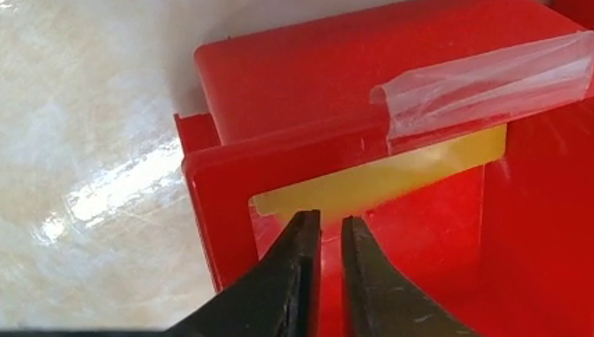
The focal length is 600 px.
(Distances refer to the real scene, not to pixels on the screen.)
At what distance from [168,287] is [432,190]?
106 mm

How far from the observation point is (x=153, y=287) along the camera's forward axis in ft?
0.730

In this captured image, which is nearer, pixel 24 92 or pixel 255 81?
pixel 255 81

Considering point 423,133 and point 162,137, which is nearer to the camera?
point 423,133

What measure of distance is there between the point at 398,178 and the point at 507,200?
5.4 centimetres

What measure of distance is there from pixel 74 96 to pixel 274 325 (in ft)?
0.399

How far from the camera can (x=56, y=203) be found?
19.4cm

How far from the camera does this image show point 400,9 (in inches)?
7.12

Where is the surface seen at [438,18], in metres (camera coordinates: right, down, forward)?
(0.041, -0.043, 0.169)

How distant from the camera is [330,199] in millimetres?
189

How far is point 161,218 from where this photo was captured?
207 mm

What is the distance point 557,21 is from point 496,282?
0.127 m

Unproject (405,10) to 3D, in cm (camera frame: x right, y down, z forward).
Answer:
(3.3, -4.8, 17.9)

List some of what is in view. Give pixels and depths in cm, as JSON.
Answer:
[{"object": "red plastic two-compartment bin", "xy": [352, 50], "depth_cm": 15.7}, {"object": "flat yellow card", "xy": [380, 179], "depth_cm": 19.3}]

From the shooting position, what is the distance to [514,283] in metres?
0.233

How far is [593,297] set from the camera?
0.600 feet

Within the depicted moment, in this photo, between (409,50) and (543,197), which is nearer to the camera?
(409,50)

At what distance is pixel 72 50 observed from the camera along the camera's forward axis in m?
0.170
